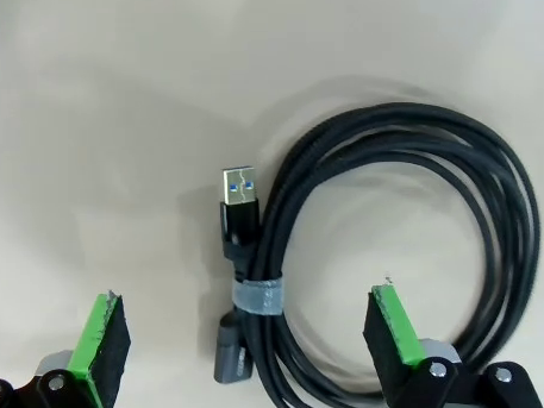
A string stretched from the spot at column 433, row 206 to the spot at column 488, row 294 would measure 2.3 inches.
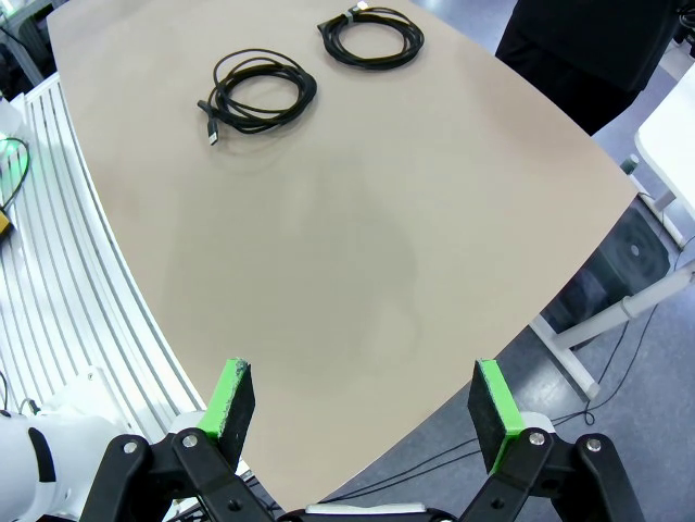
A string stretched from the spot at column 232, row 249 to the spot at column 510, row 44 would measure 30.9 inches.
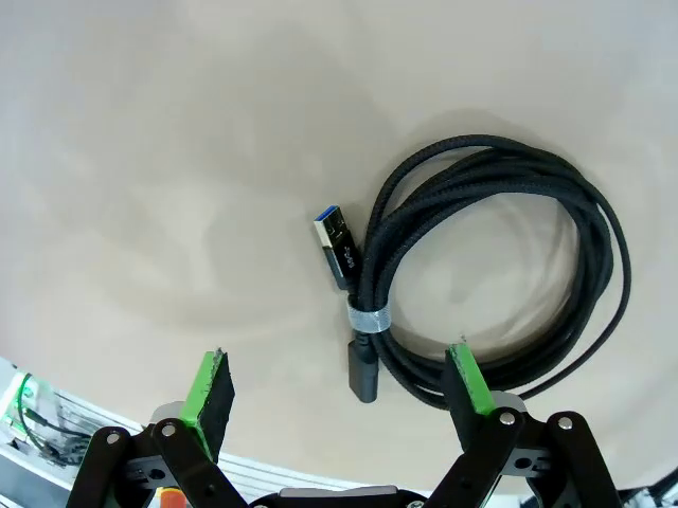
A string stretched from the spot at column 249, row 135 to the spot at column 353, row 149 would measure 1.6 inches.
